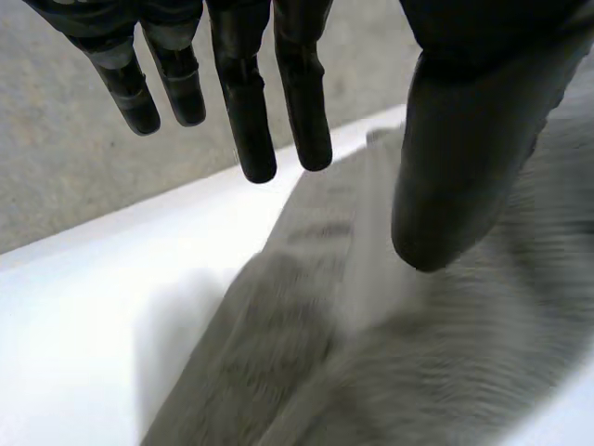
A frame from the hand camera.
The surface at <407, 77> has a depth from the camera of 78.1cm.
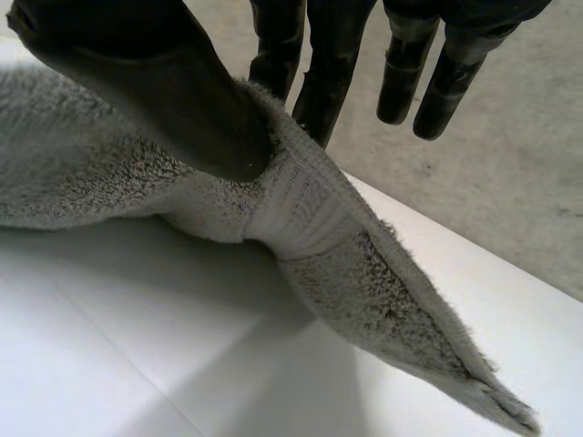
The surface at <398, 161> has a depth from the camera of 63.8cm.
